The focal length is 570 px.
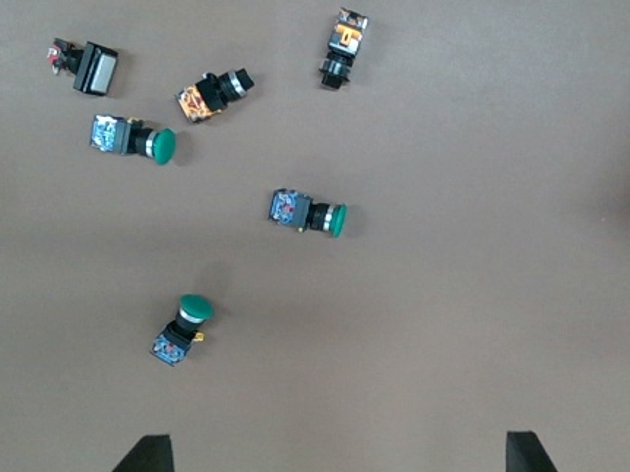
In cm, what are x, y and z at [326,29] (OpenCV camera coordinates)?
(1.3, -21.6, 59.4)

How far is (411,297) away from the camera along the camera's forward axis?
64.0cm

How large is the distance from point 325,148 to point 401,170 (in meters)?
0.09

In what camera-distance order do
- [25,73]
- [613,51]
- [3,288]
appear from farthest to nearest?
[3,288]
[25,73]
[613,51]

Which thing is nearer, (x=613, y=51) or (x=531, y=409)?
(x=613, y=51)

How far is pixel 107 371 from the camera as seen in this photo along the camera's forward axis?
694mm

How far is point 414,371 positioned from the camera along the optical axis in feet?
2.15

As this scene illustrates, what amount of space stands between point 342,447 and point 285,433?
7.1 cm

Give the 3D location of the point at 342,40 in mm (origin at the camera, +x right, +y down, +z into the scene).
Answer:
(28, -195, 561)

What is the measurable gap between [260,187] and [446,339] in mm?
274

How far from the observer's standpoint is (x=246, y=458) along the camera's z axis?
69.9 centimetres

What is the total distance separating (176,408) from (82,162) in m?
0.30

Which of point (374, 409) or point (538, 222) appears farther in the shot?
point (374, 409)

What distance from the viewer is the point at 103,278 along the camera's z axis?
0.67 m

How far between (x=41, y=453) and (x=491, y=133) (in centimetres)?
65.6

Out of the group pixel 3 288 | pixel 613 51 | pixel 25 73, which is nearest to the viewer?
pixel 613 51

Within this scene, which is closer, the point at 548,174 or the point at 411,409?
the point at 548,174

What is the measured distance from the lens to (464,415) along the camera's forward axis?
66.1 centimetres

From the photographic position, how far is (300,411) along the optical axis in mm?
680

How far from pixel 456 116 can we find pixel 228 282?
31.5cm

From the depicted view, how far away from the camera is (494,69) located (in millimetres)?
584

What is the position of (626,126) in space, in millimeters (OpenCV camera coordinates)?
(338, -120, 580)

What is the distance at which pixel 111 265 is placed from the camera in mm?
668
